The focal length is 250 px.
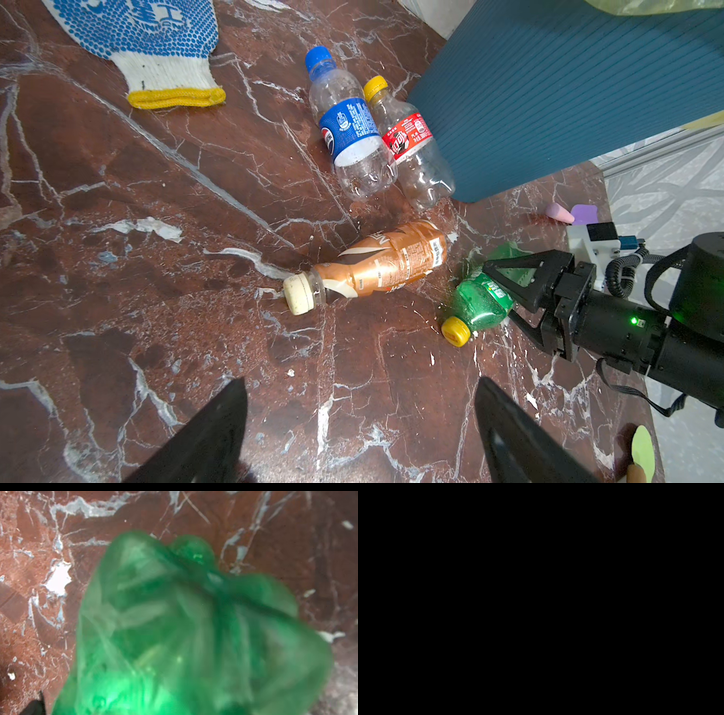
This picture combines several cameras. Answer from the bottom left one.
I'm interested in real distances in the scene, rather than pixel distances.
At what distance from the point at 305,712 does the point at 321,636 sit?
2.8cm

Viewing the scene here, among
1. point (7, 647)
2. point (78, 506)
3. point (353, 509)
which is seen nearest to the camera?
point (353, 509)

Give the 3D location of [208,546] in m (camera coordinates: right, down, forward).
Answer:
(0.011, -0.022, 0.103)

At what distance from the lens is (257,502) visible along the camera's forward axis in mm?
95

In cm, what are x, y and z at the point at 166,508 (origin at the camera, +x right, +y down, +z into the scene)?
(-0.6, -3.8, 10.3)

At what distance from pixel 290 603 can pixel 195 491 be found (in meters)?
0.052

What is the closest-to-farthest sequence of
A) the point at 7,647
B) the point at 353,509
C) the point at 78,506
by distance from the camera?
the point at 353,509 → the point at 78,506 → the point at 7,647

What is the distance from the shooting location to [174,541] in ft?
0.345

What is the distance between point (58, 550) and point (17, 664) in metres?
0.080

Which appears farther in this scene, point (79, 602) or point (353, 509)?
point (79, 602)

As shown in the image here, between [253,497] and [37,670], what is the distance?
146 millimetres

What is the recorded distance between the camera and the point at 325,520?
3.62 inches

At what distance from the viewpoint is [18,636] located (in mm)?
145

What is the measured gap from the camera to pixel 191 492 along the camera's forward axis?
99 millimetres

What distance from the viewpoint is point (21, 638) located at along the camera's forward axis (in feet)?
0.477

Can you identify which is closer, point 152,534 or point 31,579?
point 152,534

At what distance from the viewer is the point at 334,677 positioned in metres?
0.104

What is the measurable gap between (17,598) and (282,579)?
0.464 feet

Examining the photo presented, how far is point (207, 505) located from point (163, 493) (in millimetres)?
19

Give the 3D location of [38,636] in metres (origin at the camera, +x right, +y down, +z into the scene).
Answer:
(-0.084, 0.019, 0.141)

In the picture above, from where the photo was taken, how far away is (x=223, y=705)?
0.235 feet

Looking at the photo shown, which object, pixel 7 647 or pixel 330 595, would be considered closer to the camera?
pixel 330 595

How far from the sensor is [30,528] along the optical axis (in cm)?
12.4
